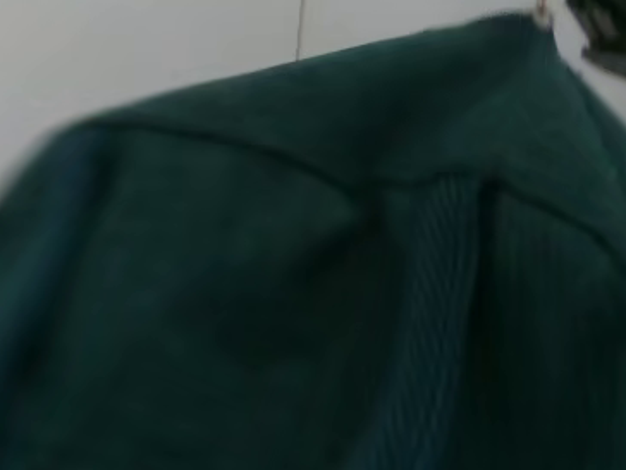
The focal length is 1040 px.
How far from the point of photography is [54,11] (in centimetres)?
52.4

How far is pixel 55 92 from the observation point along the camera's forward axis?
52.8cm

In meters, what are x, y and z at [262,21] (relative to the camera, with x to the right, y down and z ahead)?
(-0.031, -0.133, 0.651)

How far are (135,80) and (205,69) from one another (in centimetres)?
5.6

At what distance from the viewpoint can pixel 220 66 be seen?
62.5 centimetres

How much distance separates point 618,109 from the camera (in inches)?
45.60

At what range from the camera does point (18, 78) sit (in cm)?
51.0

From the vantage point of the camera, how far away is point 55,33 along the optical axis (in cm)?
52.6

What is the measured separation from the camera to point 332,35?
28.00 inches

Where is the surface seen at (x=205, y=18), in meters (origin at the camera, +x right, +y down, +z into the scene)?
(-0.062, -0.126, 0.610)

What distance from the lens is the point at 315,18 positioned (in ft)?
2.28

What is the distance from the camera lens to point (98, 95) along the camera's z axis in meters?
0.55

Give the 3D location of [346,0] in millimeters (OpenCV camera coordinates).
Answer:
(23, -161, 720)
